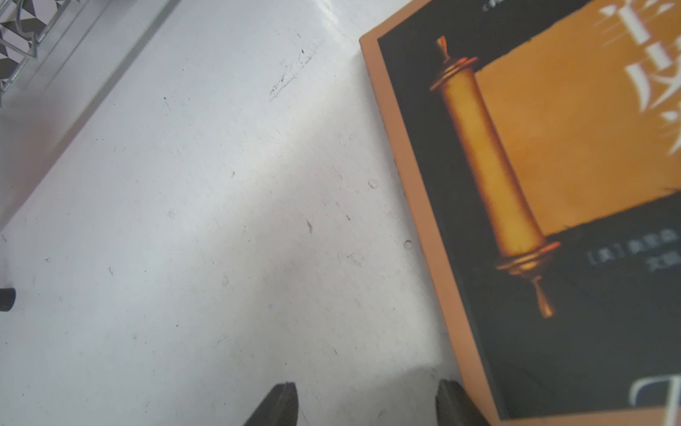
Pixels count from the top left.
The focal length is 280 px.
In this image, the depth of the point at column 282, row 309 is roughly 5 inches.
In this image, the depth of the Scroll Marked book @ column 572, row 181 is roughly 3 inches.
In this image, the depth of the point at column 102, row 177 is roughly 8 inches.
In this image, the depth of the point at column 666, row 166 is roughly 3 inches.
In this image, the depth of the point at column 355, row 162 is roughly 5 inches.
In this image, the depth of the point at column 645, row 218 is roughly 3 inches.
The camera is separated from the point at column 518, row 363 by 3 inches.
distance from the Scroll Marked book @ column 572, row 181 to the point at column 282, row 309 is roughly 5 inches
